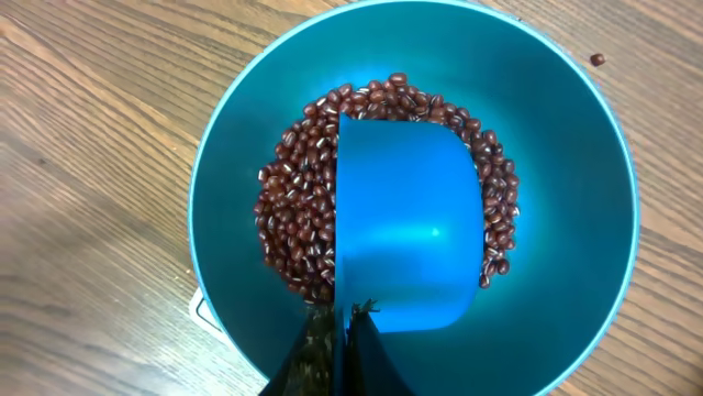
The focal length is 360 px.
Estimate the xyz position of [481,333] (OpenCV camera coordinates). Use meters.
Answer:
(0.064, 0.066, 0.169)

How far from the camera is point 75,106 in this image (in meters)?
0.25

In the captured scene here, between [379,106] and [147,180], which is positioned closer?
[379,106]

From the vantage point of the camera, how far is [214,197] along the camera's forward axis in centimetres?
15.0

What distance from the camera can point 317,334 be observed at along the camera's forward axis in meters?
0.07

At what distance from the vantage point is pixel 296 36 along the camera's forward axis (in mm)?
130

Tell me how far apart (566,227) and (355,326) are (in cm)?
12.3

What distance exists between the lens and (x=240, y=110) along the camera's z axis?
144mm

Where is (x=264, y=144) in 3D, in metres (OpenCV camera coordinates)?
(-0.040, -0.024, 0.168)

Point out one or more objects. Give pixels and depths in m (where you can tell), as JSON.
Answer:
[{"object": "small blue scoop", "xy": [406, 232]}, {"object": "bowl", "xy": [571, 221], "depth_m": 0.153}]

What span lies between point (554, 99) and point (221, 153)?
0.13 metres

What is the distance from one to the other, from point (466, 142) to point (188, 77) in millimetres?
186

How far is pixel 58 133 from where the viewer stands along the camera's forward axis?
25.2cm

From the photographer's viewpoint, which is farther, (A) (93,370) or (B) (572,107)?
(A) (93,370)

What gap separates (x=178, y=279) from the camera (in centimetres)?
25.4

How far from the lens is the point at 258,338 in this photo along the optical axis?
0.501ft

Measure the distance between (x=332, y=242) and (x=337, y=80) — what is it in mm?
80

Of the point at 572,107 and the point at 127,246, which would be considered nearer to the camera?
the point at 572,107
